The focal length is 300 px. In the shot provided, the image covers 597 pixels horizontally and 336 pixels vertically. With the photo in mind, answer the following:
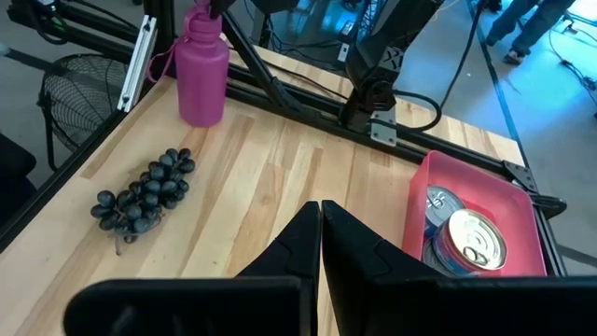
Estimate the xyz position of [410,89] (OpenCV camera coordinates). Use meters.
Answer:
(0.898, -0.599, 2.383)

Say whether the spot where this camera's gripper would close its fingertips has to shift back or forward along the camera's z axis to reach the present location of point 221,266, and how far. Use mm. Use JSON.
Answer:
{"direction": "forward", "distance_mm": 267}

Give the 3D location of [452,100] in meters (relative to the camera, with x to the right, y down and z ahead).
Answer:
(1.263, -0.525, 2.442)

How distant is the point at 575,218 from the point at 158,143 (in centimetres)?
248.7

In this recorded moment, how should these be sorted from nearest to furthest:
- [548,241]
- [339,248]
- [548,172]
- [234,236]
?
[339,248] < [234,236] < [548,241] < [548,172]

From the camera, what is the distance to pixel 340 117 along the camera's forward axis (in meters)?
0.573

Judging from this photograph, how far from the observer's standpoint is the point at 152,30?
18.41 inches

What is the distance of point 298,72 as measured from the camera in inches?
25.56

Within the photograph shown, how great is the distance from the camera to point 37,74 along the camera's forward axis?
4.885ft

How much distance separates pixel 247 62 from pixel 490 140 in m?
0.565

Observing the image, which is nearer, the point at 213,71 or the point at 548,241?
the point at 213,71

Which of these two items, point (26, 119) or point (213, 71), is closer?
point (213, 71)

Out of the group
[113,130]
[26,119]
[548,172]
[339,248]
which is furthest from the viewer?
[548,172]

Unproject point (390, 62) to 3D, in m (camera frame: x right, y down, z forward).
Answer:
(0.139, -0.153, 0.448)

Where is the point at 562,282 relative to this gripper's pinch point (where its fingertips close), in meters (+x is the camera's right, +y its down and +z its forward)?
(0.021, -0.005, -0.074)

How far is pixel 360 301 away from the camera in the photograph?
0.211 feet

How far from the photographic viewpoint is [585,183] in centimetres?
217.7

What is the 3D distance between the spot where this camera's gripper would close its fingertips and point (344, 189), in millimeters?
396

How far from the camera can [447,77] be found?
104.57 inches

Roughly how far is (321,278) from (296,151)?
21.3 cm

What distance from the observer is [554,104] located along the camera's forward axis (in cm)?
284.9

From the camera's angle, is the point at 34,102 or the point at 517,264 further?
the point at 34,102

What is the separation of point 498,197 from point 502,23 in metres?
3.558

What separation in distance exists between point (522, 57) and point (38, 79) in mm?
4146

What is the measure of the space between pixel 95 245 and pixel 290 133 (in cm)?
32.9

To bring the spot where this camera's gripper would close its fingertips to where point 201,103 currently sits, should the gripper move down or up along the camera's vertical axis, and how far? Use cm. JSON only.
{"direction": "up", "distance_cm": 11.1}

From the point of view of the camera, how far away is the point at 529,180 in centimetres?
59.5
